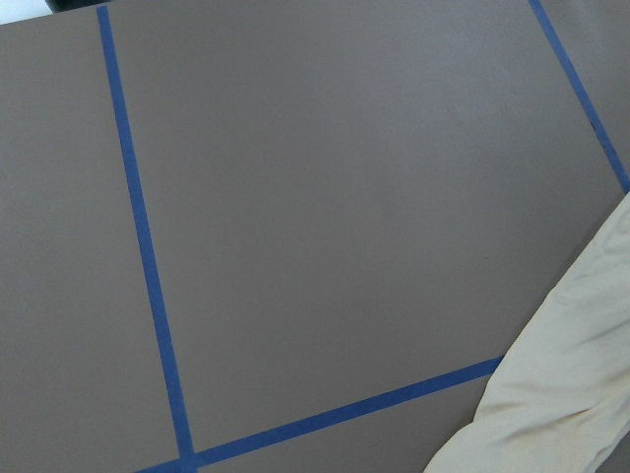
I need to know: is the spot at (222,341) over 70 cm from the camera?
no
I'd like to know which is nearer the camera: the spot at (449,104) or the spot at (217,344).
the spot at (217,344)
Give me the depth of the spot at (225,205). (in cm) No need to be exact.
36 cm
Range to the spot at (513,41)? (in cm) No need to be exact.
42 cm
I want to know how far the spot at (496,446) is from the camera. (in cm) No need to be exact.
32 cm
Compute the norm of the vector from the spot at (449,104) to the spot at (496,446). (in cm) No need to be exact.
27 cm
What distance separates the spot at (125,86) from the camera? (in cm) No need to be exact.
39 cm
